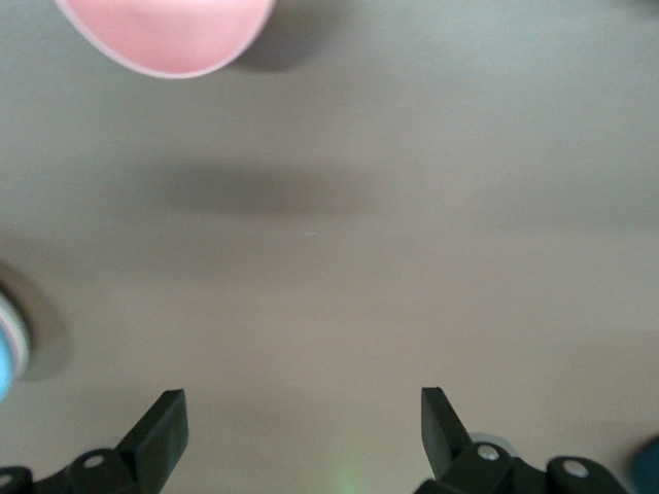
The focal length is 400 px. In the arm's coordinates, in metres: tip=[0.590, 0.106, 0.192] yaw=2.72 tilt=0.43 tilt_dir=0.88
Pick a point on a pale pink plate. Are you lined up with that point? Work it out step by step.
Pale pink plate: at (163, 38)
Spot straight below the gripper: (344, 199)
Offset right in the image ≈ -0.119 m
Offset up in the image ≈ 0.123 m
Image right, in the arm's axes = (cos(yaw), sin(yaw)) = (cos(2.72), sin(2.72)) = (-0.912, 0.409)
Image up, in the arm's axes = (-sin(yaw), cos(yaw)) = (-0.409, -0.912)
Move = offset right × image right + offset up × image up = -0.119 × (-0.912, 0.409) + 0.123 × (-0.409, -0.912) = (0.058, -0.161) m
Target = tip + move = (0.590, 0.106) + (0.058, -0.161) = (0.648, -0.055) m
Length of the move = √(0.058² + (-0.161)²) = 0.171 m
Lined up (within 0.02 m)? 0.171 ≥ 0.02, so no
